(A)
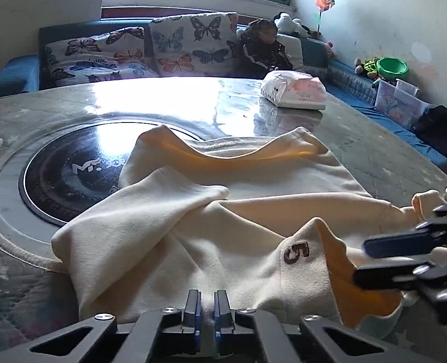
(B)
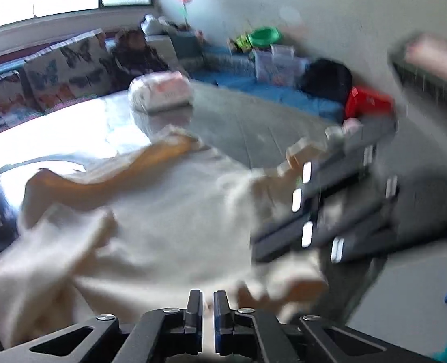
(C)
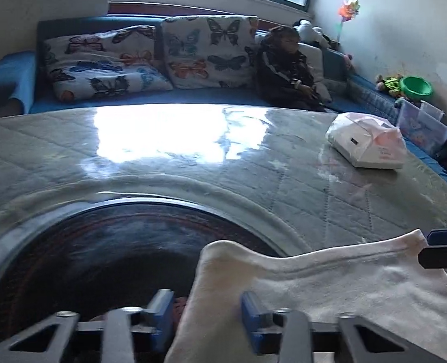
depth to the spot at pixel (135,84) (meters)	1.399
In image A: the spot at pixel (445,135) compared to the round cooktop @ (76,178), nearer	round cooktop @ (76,178)
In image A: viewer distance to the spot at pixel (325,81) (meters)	2.458
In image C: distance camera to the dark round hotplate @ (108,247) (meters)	0.207
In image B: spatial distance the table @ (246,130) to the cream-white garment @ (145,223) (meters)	0.309
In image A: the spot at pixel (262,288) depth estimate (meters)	0.180
